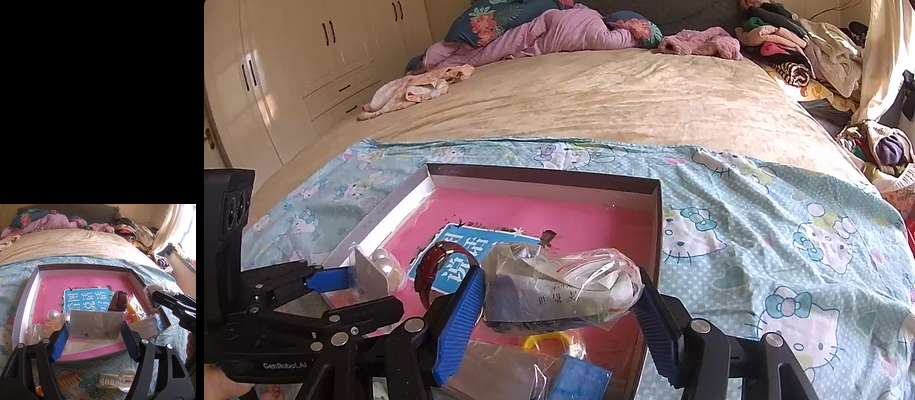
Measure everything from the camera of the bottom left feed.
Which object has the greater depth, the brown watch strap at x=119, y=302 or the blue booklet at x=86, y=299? The blue booklet.
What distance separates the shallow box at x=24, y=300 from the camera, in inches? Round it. 5 in.
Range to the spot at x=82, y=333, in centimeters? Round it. 10 cm.
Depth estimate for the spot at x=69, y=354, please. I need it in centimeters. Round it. 12 cm.
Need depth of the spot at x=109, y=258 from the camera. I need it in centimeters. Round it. 39 cm.
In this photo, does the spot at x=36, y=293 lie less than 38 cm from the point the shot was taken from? Yes.
